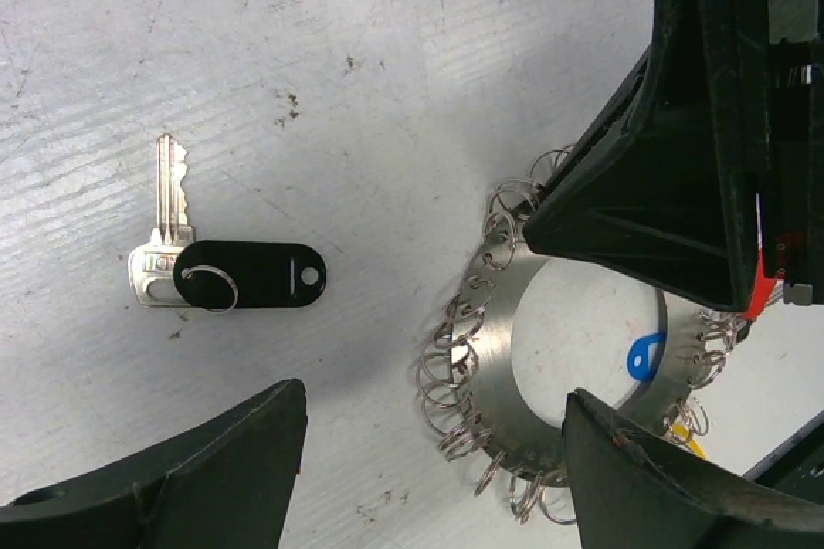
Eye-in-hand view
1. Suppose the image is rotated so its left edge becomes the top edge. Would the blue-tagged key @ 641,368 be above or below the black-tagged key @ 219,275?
below
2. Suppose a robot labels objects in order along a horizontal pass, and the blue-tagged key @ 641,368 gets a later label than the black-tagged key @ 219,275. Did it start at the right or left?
left
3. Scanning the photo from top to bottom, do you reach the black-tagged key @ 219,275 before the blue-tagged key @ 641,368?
yes
